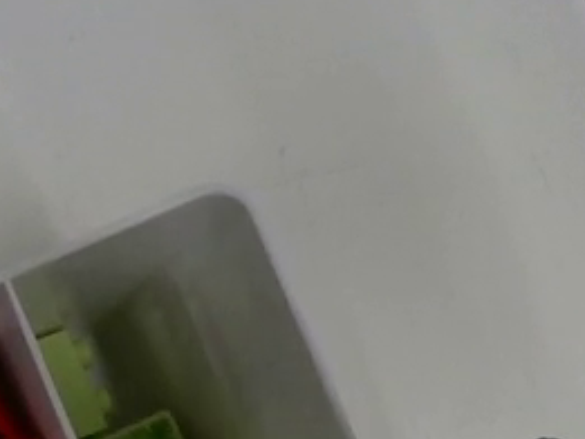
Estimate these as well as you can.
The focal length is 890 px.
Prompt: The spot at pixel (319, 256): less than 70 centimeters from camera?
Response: Yes.

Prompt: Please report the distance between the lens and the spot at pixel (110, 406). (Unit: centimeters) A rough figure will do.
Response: ~28 centimeters.

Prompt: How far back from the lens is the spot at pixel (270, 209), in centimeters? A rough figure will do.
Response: ~33 centimeters.

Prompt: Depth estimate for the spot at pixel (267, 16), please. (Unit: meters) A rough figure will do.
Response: ~0.36 meters.

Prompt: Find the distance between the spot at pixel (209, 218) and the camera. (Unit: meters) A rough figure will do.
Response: ~0.19 meters.

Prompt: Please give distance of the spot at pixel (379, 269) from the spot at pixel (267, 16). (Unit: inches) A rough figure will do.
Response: ~4 inches.

